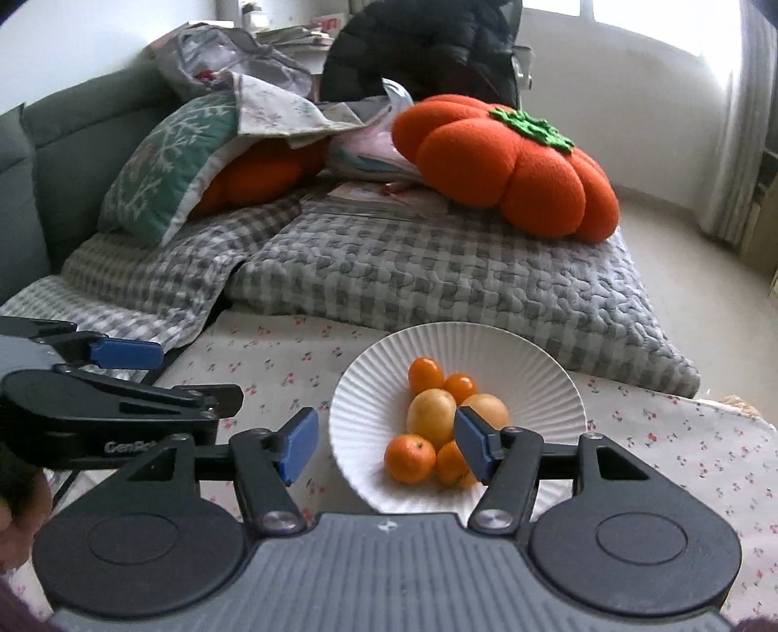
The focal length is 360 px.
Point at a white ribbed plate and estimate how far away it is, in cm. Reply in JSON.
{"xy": [371, 400], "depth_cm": 31.3}
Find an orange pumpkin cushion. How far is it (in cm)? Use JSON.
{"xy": [482, 154], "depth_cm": 38.7}
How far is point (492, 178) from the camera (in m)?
0.39
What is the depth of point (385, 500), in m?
0.23
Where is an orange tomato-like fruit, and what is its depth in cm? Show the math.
Pixel: (409, 457)
Edge pixels: (383, 459), (436, 459)
Size in pixels = 436 - 383 = 53 px
Physical size ≈ 3.8 cm
Distance from the camera = focal length · physical size / size in pixels = 360 · 3.8 / 53 = 25.8 cm
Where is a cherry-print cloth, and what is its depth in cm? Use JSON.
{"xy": [287, 363], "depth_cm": 38.6}
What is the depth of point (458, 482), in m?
0.24
